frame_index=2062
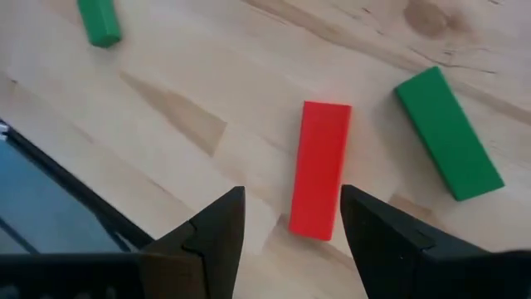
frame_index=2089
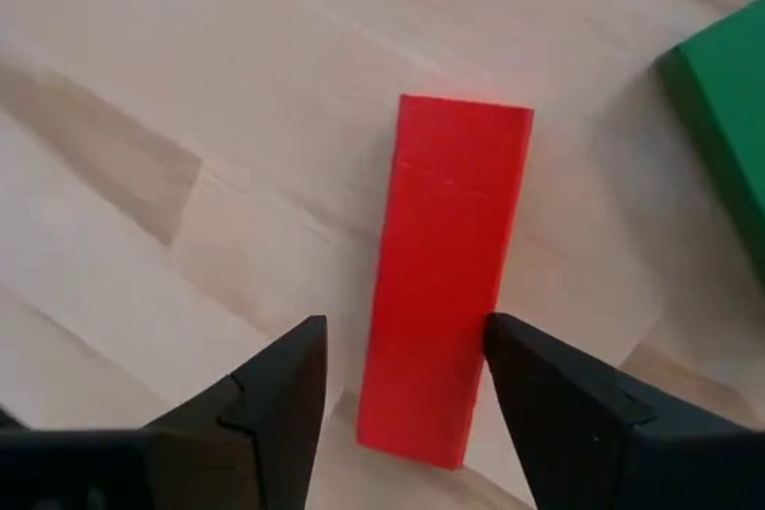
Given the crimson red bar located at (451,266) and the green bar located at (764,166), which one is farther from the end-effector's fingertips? The green bar.
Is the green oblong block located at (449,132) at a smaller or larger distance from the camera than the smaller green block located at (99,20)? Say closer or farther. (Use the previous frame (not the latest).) Closer.
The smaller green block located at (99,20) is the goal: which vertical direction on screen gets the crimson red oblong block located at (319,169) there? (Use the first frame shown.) Up.
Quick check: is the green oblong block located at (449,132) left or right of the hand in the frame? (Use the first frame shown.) Right.
